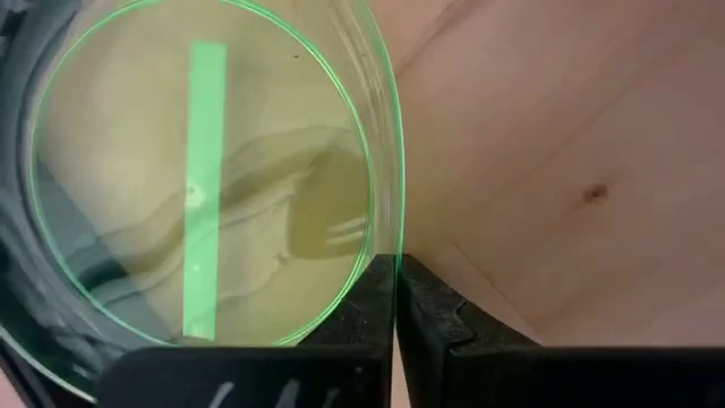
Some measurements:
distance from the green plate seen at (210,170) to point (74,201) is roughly 6.5 cm
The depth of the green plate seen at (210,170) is 12.5 cm.
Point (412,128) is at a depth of 10.1 cm.
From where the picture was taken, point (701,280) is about 8.2 cm away.
